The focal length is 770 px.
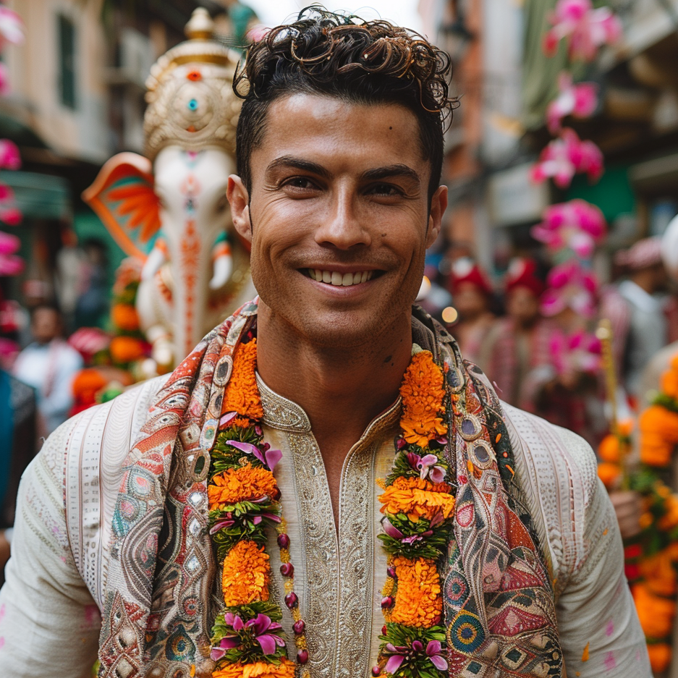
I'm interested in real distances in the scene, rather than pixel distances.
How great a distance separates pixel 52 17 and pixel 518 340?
1211cm

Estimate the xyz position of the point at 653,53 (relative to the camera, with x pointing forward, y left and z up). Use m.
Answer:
(9.92, -4.04, 3.68)

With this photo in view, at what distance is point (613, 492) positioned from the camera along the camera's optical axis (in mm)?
3080

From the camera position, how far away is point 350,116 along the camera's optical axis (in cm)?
157

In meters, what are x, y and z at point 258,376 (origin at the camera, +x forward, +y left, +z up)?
(1.82, 0.19, -0.09)

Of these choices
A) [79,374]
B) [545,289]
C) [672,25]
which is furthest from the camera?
[672,25]

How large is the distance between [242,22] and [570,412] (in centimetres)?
339

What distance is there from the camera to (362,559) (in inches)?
66.3

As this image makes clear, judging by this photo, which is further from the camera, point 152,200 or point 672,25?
point 672,25

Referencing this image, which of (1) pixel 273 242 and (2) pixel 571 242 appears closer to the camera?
(1) pixel 273 242

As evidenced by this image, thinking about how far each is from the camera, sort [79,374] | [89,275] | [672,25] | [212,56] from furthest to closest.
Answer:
1. [89,275]
2. [672,25]
3. [79,374]
4. [212,56]

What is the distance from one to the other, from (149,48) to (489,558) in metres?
17.9

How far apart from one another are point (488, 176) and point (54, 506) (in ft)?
59.4

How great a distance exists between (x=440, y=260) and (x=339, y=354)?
10.6 m

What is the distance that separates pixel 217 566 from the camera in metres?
1.62

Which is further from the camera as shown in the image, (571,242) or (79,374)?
(571,242)

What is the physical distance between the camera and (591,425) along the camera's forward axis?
5057mm

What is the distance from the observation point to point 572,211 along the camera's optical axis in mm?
5106

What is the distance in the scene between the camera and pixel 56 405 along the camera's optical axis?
20.5 ft

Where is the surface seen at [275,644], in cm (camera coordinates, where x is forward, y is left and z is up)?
(155, 13, -62)

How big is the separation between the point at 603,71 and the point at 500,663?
36.2ft

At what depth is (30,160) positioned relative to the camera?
505 inches

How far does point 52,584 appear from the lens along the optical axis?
1610mm
